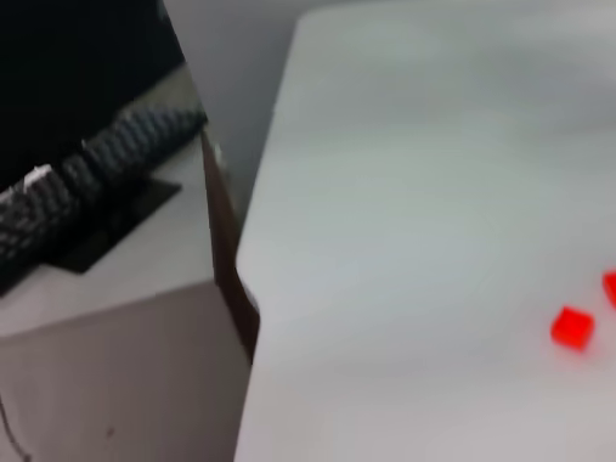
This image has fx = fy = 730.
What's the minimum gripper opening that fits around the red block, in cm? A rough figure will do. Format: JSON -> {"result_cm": 2}
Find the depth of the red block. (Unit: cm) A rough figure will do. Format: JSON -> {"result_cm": 36}
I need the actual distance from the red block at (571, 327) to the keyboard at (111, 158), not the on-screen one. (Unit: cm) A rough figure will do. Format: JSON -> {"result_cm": 75}
